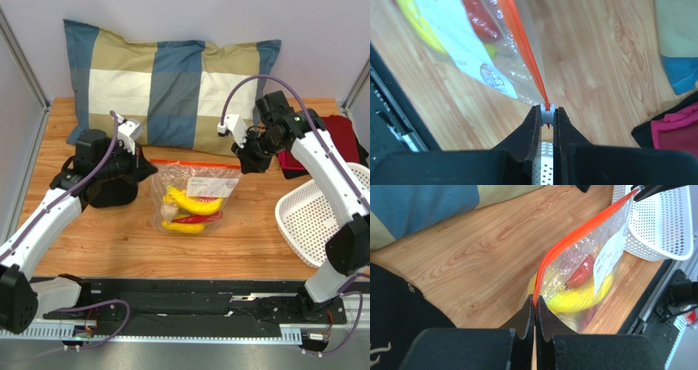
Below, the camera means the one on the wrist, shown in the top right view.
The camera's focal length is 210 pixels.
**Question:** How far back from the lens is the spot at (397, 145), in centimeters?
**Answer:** 39.4cm

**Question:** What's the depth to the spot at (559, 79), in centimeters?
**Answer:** 34.2cm

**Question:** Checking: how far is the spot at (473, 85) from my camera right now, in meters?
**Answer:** 0.353m

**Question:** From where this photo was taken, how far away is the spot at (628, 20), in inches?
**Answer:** 12.1in

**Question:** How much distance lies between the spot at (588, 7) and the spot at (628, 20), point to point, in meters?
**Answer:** 0.065m

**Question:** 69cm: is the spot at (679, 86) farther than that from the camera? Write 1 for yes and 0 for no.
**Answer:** 0

